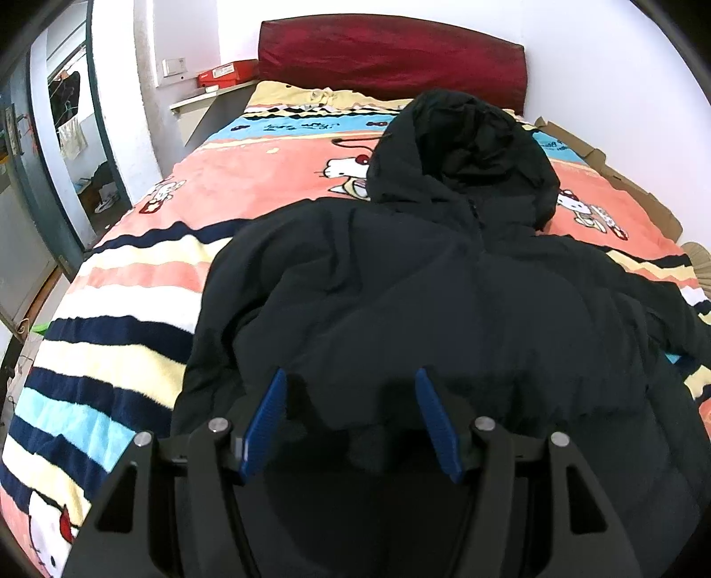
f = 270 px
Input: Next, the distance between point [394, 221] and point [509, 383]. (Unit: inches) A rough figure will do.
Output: 5
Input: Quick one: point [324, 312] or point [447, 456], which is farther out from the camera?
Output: point [324, 312]
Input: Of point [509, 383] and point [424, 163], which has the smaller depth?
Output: point [509, 383]
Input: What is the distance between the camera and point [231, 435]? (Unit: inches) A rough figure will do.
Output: 3
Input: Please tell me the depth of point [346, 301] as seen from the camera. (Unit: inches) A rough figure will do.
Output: 6
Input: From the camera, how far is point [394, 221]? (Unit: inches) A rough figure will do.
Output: 8
